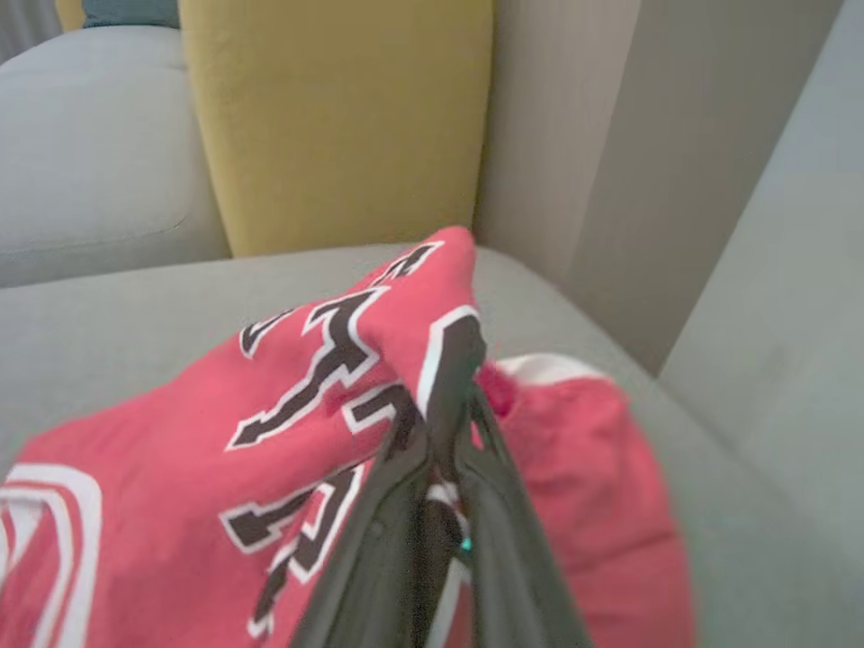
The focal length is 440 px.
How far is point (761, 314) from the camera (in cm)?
50.3
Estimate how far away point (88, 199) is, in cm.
51.5
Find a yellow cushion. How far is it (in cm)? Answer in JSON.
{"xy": [338, 117], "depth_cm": 43.2}
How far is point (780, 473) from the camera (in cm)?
51.0
